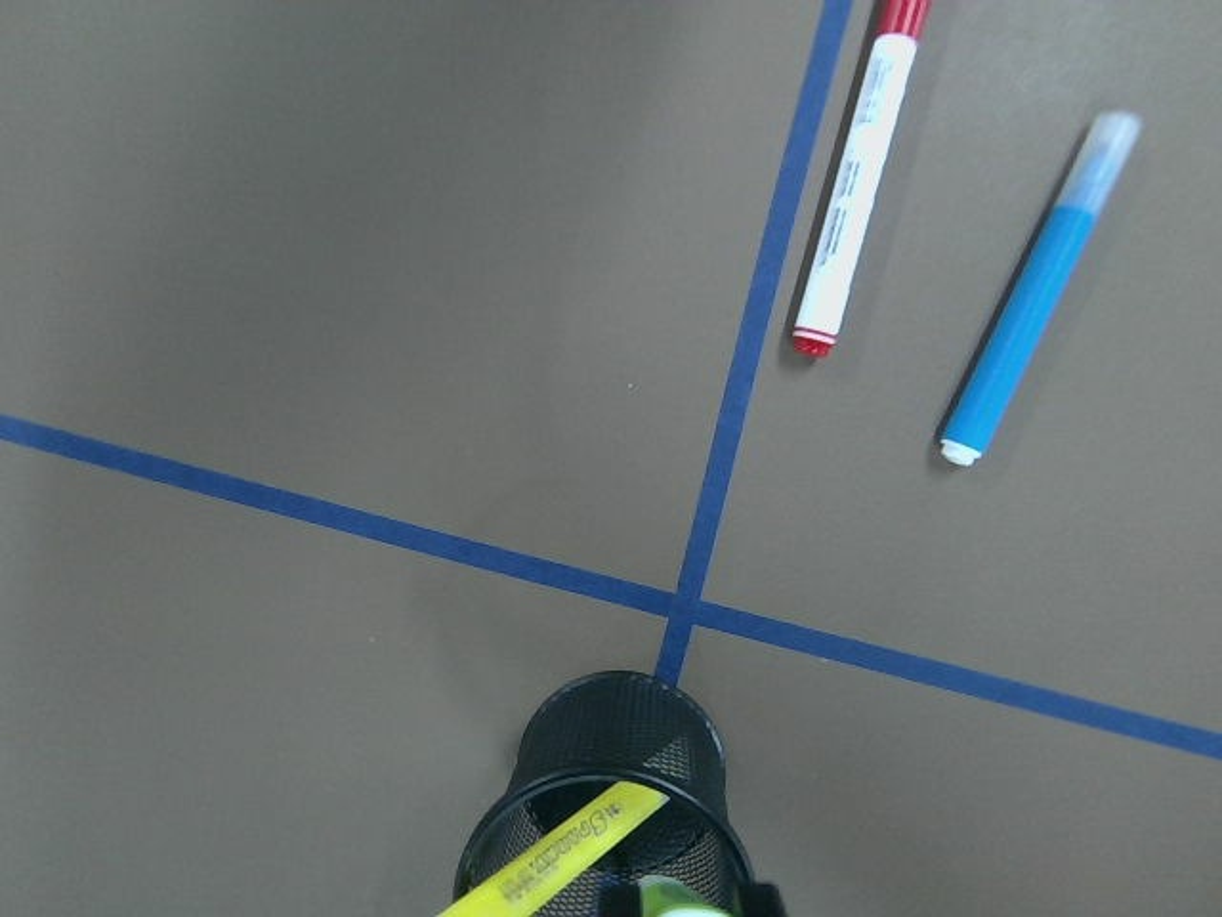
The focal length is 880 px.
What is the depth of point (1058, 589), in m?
0.336
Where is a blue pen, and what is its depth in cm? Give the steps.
Position in the image: (1110, 142)
Edges: (954, 463), (1123, 112)
Size in pixels = √((1123 − 954)² + (463 − 112)²) = 390 px
Actual size ≈ 13.8 cm
Distance from the camera = focal length × actual size / size in pixels = 880 × 13.8 / 390 = 31.1 cm
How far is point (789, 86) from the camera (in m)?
0.327
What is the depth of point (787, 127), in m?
0.329
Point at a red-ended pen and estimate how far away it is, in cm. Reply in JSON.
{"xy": [825, 297], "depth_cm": 32.2}
